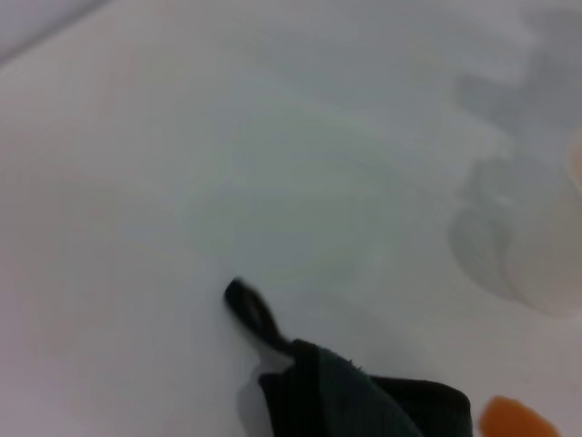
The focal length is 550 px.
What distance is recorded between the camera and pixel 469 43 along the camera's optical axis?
0.46 m

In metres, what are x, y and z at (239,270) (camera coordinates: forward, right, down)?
(0.275, -0.023, 0.025)

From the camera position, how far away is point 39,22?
0.36m

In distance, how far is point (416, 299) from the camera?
28.2 cm

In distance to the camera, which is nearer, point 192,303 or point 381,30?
point 192,303

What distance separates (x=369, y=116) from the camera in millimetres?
374

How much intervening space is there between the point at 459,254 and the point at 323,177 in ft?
0.29

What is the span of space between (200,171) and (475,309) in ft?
0.54

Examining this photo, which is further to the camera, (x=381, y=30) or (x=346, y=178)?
(x=381, y=30)

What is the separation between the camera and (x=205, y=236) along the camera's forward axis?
11.21 inches

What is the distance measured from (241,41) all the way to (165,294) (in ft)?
0.72

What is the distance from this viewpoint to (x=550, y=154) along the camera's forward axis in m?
0.38

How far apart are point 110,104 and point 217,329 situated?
0.16 meters

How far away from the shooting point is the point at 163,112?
0.34 metres

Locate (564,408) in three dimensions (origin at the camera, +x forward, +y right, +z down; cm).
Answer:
(25.7, 12.9, 8.6)

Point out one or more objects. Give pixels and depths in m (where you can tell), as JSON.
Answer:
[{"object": "stain", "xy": [514, 421], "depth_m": 0.249}, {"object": "rag", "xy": [364, 401]}]

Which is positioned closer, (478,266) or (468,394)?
(468,394)

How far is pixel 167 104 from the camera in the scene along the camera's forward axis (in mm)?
346
